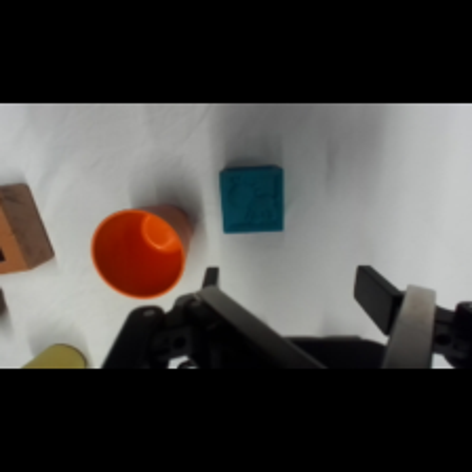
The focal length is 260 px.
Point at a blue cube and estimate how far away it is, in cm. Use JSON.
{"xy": [251, 197], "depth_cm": 22.0}
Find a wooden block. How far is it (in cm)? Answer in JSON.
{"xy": [26, 245], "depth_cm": 25.9}
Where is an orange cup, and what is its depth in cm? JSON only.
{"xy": [138, 253], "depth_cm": 26.0}
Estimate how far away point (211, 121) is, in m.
0.247
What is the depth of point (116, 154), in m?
0.259
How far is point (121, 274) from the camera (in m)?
0.227
